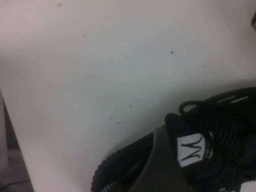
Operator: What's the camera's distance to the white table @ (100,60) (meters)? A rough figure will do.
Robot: 0.35 m
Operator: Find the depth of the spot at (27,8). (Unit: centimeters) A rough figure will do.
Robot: 41 cm
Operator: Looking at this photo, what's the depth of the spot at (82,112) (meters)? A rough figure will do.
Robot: 0.33 m
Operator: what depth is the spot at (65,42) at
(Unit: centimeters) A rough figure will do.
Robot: 37 cm
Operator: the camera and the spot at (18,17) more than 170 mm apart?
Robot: yep
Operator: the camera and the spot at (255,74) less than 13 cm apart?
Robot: nope
